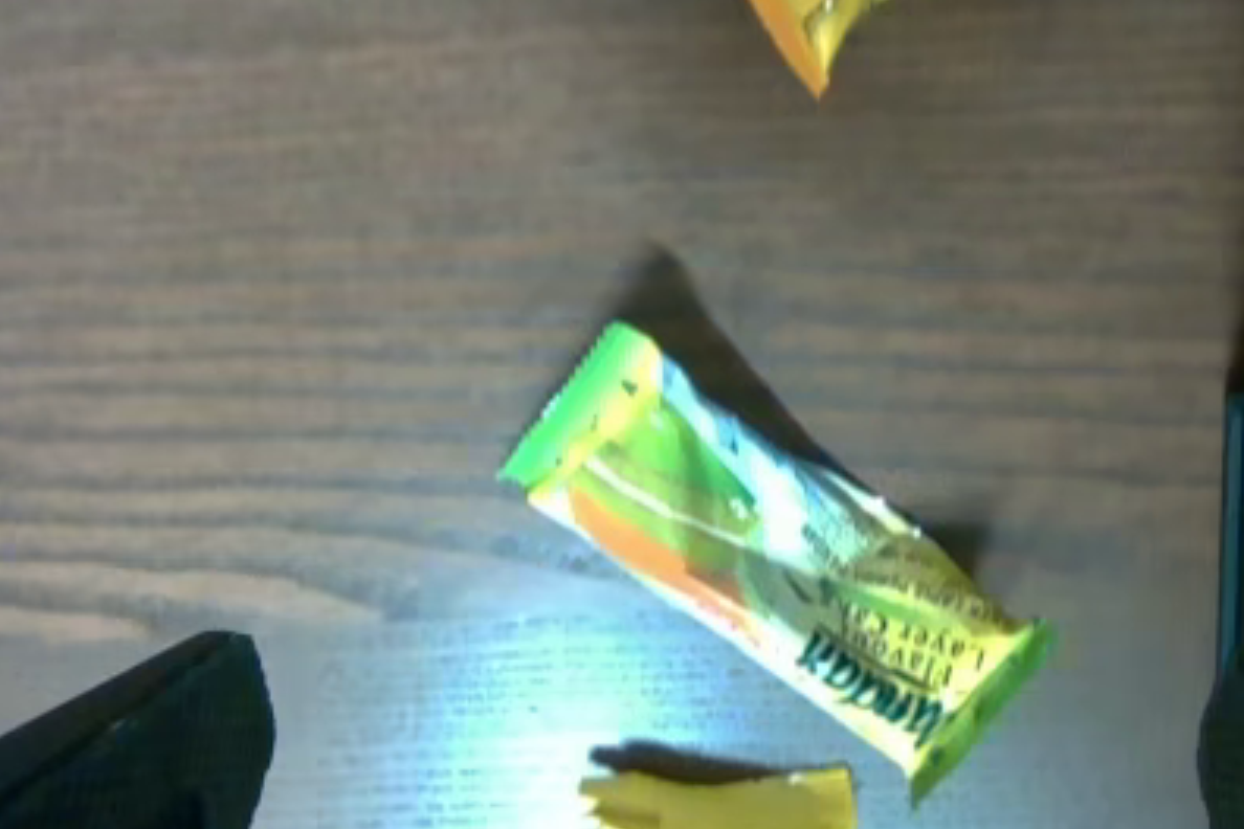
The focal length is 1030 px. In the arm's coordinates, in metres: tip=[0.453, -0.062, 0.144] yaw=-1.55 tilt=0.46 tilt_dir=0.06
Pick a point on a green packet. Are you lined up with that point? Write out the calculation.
Green packet: at (764, 544)
Spot straight below the gripper: (735, 489)
Gap right in the picture ≈ 0.007 m
Gap up in the picture ≈ -0.013 m
Picture right, in the arm's axes = (cos(yaw), sin(yaw)) = (cos(-1.55), sin(-1.55)) = (0.021, -1.000)
Picture up, in the arm's axes = (-sin(yaw), cos(yaw)) = (1.000, 0.021)
Move = gap right × picture right + gap up × picture up = 0.007 × (0.021, -1.000) + (-0.013) × (1.000, 0.021) = (-0.013, -0.007) m
Target = tip + move = (0.453, -0.062) + (-0.013, -0.007) = (0.440, -0.069) m
Distance to move = √((-0.013)² + (-0.007)²) = 0.015 m
Lined up (within 0.02 m)? 0.015 < 0.02, so yes
